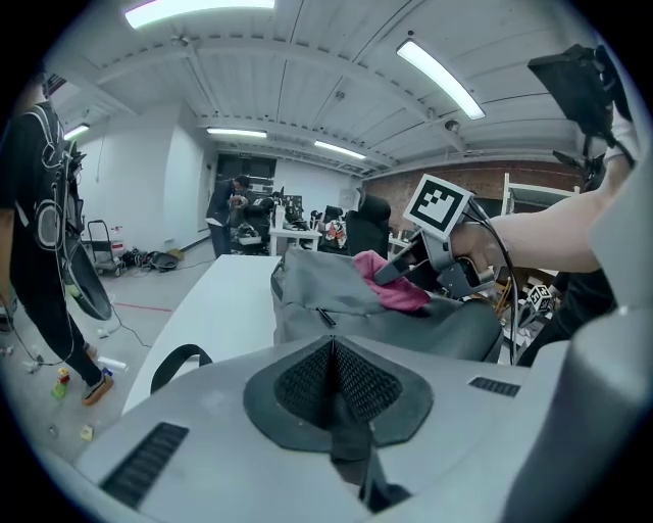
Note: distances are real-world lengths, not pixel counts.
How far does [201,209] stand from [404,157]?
5450 millimetres

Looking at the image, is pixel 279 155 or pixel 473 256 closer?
pixel 473 256

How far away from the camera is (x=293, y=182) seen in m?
4.460

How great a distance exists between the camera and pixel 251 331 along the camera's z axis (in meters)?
0.248

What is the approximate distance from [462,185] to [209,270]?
363.6cm

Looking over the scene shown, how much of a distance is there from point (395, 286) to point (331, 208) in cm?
268.1

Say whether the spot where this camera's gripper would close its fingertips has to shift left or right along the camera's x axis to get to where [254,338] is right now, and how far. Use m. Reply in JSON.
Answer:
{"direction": "left", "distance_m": 0.138}

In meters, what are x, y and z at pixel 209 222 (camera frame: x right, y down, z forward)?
(-1.622, -0.534, 1.738)

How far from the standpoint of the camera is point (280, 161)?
13.625ft

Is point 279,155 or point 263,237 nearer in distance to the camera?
point 263,237

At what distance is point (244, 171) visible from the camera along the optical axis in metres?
3.993

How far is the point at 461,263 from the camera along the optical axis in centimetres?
17.0

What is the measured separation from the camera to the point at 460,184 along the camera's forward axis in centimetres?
220.5

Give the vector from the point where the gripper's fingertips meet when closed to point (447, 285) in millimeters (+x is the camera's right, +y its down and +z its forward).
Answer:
(151, -21, 70)

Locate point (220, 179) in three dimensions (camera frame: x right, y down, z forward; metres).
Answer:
(-3.349, -2.529, 3.823)

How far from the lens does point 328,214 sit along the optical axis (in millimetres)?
2749

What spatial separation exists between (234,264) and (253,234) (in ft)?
6.509

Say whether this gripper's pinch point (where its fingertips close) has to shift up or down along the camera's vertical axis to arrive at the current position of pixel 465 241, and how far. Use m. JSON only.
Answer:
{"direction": "up", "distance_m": 0.080}

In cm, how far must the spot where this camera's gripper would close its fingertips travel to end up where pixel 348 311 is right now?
11.7

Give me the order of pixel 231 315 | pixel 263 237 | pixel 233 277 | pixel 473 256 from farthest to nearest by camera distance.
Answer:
pixel 263 237, pixel 233 277, pixel 231 315, pixel 473 256

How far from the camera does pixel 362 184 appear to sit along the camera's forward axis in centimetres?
516.9

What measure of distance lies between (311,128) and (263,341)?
394.9cm

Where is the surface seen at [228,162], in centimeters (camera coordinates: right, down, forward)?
(-312.0, -301.9, 373.6)

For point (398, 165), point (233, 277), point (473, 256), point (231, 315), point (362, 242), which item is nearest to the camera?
point (473, 256)

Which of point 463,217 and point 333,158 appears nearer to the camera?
point 463,217

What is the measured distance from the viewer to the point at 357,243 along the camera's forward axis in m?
0.803

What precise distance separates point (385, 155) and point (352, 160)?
950 millimetres
